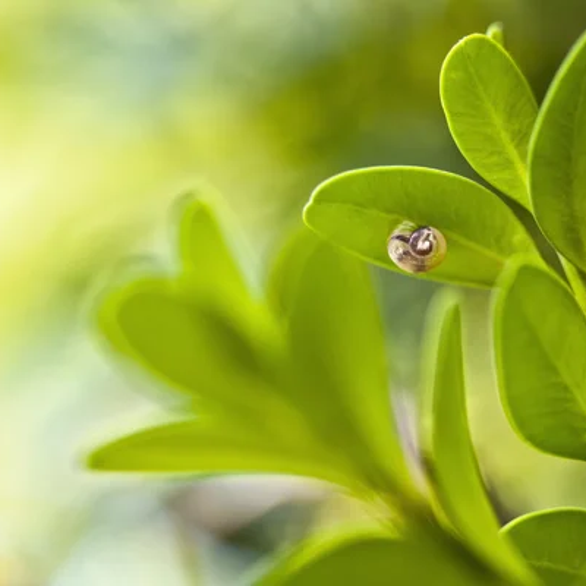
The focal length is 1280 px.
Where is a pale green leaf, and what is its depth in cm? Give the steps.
Pixel: (220, 451)
Endpoints: (94, 451), (349, 463)
Apparent size = √((349 − 94)² + (463 − 451)²) = 255 px
Real size ≈ 2.2 cm
Distance = focal length × real size ÷ apparent size = 1280 × 2.2 ÷ 255 = 11.0 cm
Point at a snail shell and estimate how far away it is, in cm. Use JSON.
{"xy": [416, 248], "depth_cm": 9.3}
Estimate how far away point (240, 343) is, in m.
0.111
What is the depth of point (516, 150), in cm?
9.2
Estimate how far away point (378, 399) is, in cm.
10.5
